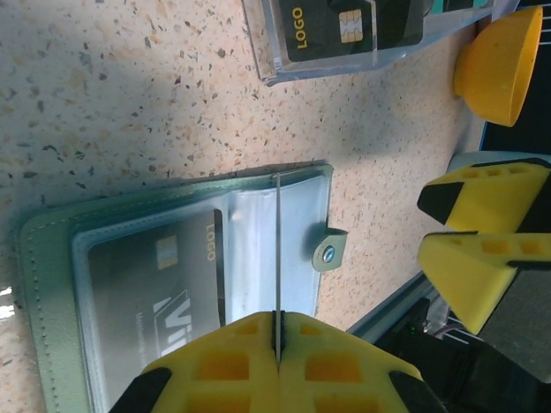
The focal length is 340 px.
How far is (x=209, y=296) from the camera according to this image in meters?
0.14

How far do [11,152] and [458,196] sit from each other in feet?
0.67

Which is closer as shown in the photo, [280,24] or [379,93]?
[280,24]

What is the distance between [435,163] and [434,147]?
0.02 metres

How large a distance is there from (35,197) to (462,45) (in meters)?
0.41

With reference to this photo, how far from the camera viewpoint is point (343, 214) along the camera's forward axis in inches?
9.41

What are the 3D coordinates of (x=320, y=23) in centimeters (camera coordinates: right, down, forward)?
(1.8, -7.3, 13.5)

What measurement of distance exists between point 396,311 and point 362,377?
0.36m

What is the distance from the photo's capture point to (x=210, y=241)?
0.14 metres

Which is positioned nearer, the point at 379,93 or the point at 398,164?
the point at 379,93

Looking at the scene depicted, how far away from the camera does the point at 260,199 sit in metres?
0.16

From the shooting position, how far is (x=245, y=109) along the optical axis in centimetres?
14.8

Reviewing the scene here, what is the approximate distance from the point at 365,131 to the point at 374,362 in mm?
194

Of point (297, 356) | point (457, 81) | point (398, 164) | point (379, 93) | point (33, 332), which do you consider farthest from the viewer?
point (457, 81)

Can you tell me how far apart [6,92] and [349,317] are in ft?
0.89

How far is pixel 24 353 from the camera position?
10.2 centimetres

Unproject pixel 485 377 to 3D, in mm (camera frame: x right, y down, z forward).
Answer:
(201, 164, 327)

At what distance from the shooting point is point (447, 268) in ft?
0.48

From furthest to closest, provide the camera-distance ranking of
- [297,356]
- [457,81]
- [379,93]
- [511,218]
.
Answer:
[457,81]
[379,93]
[511,218]
[297,356]

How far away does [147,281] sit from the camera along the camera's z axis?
0.389ft

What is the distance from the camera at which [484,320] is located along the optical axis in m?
0.14

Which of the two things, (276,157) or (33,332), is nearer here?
(33,332)

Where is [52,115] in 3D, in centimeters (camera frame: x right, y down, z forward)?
(-6.1, -2.5, 9.3)
